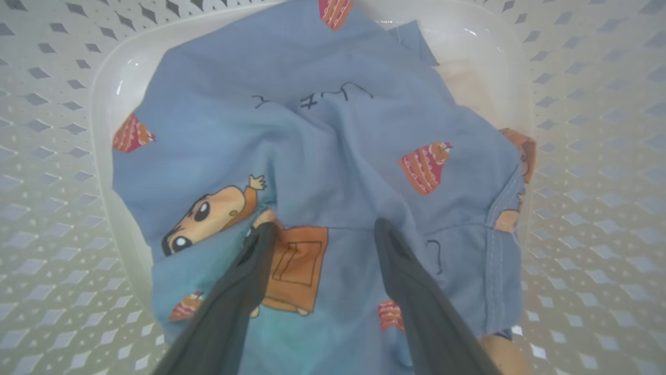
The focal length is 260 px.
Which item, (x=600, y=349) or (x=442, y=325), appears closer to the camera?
(x=442, y=325)

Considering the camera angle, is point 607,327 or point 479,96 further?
point 479,96

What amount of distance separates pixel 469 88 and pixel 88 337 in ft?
0.76

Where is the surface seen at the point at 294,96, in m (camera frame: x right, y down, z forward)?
(-0.016, -0.036, 0.108)

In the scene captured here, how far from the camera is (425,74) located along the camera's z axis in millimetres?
108

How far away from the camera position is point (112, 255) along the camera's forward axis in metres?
0.14

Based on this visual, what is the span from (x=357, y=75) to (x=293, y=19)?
0.122 feet

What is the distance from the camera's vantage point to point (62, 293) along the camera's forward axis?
0.12 meters

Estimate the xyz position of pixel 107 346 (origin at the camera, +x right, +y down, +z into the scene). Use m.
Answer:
(-0.117, 0.086, 0.125)

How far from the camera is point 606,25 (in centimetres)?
8.4

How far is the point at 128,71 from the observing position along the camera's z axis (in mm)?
124

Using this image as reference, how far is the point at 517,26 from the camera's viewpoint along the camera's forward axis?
0.11 m

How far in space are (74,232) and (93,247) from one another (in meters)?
0.01

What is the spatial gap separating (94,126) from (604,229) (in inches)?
9.52

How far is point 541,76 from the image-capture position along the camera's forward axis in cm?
11.4

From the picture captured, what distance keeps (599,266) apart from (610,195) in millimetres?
30

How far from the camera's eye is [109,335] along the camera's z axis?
128mm

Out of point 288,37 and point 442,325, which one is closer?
point 442,325

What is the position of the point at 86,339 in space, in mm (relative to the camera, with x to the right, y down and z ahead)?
(-122, 79, 119)

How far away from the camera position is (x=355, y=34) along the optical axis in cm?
10.9

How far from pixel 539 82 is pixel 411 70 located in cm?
6.4
